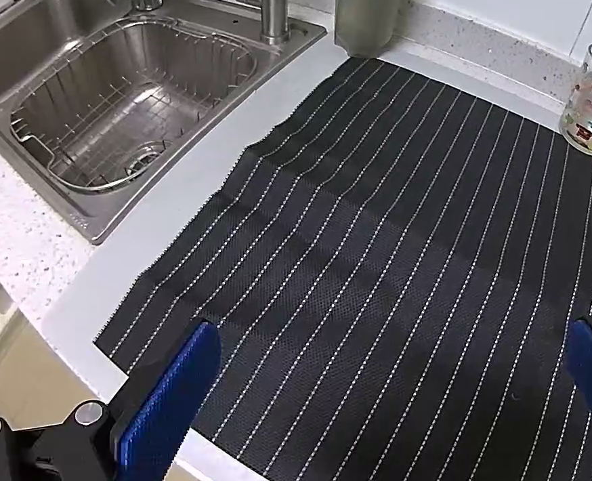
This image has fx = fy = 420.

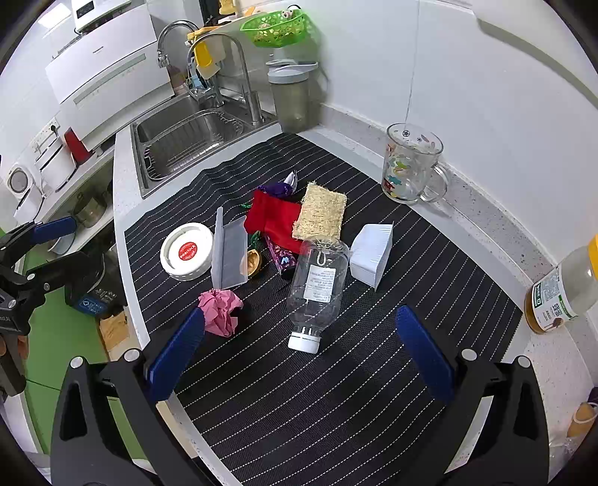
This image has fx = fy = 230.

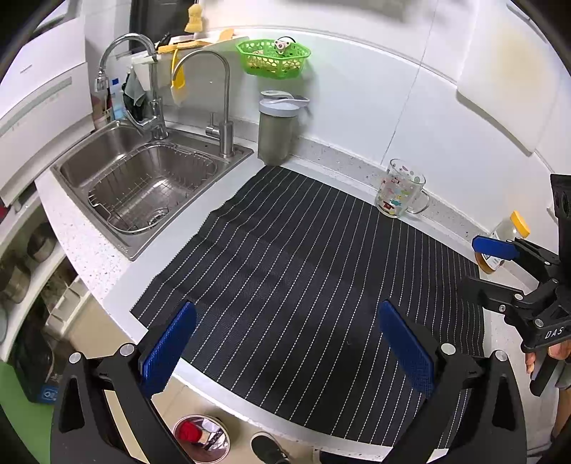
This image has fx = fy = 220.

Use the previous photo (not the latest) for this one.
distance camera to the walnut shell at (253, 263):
12 inches
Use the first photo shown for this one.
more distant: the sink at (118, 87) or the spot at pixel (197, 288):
the sink at (118, 87)
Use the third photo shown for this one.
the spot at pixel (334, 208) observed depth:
17 inches
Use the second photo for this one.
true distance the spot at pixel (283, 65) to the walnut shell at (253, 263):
16 inches
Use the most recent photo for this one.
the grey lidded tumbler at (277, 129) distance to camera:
17 inches
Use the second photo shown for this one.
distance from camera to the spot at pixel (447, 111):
10 inches
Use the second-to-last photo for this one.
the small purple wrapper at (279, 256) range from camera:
11 inches
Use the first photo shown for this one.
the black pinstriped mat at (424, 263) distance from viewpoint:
13 inches
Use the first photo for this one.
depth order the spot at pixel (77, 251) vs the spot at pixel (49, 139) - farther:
the spot at pixel (49, 139)
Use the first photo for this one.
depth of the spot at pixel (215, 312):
12 inches
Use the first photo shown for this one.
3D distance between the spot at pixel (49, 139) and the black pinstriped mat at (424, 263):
22 inches
